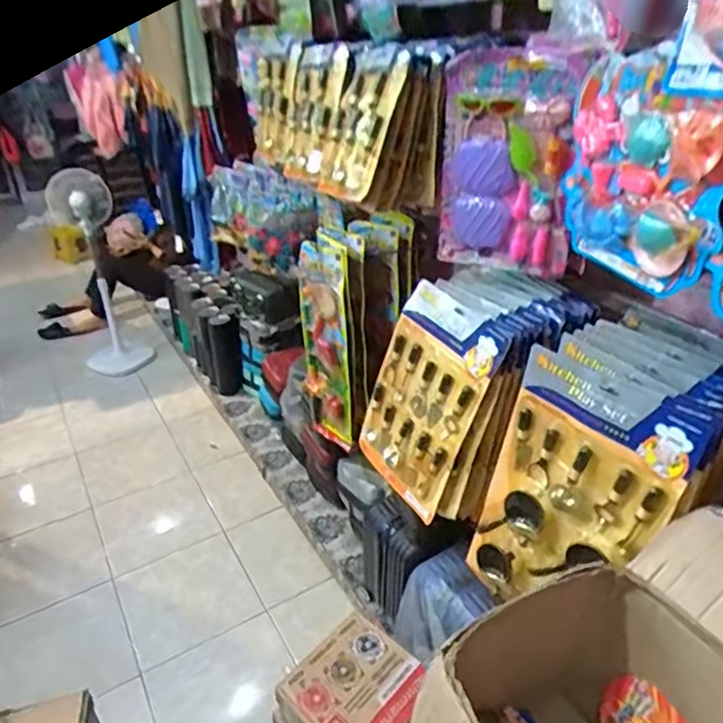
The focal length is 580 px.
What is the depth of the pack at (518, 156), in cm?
100.5
